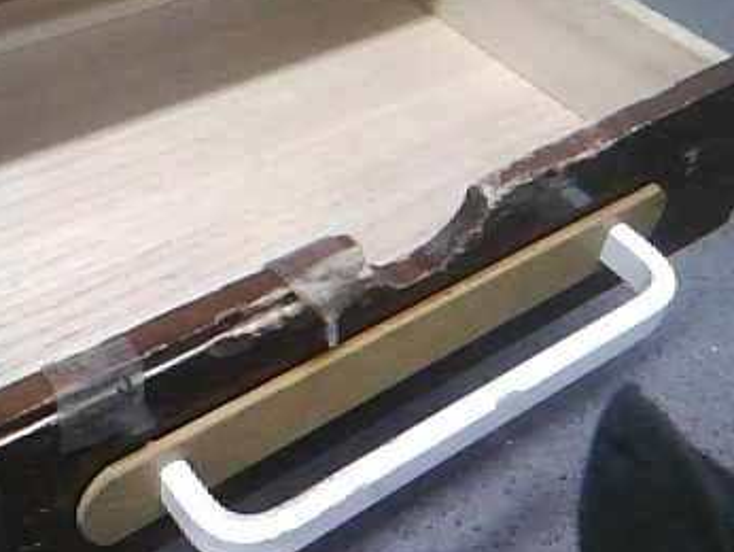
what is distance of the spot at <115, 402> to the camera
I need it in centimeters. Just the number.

22.3

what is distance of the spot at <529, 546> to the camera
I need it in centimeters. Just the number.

41.2

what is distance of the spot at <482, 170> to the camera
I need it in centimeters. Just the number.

38.5

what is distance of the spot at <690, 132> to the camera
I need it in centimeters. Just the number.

31.8

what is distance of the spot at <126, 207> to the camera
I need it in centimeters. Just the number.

35.8

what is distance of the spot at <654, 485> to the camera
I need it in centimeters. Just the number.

9.9

